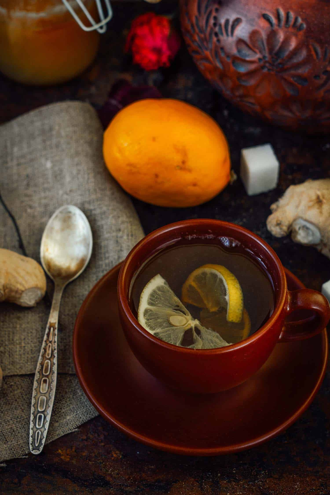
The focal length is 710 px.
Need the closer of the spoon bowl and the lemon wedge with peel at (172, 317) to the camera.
The lemon wedge with peel.
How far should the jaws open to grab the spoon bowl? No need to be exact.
3 centimeters.
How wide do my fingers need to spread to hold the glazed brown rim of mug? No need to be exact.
7 centimeters.
